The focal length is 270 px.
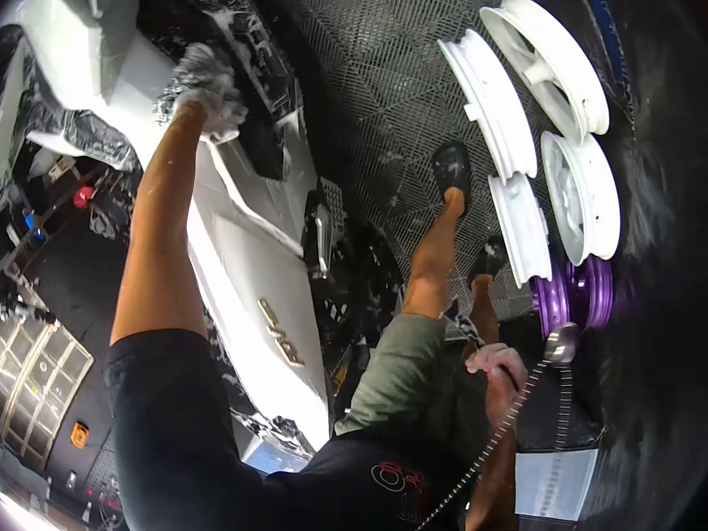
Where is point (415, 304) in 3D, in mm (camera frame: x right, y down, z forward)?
(122, 77, 525)

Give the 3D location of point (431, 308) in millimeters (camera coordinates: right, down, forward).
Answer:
(151, 83, 512)

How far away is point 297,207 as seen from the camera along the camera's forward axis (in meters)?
0.51

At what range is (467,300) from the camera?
1251mm

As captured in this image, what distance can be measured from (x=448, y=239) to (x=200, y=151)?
0.65 meters

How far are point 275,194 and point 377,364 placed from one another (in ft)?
1.22

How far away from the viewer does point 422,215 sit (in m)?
1.05

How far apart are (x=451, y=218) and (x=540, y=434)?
0.92m

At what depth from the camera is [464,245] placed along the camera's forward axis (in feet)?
3.51

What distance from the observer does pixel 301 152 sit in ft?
1.87

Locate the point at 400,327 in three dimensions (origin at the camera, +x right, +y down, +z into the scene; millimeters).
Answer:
(89, 118, 508)

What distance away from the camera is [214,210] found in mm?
413

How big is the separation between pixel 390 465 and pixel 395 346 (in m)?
0.28

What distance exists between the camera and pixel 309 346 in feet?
1.58

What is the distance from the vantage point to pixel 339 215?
738mm

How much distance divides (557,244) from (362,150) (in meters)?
0.85

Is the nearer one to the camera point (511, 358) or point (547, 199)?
point (511, 358)

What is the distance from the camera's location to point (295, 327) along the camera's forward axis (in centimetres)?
46.9

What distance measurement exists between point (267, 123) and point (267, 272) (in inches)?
13.87
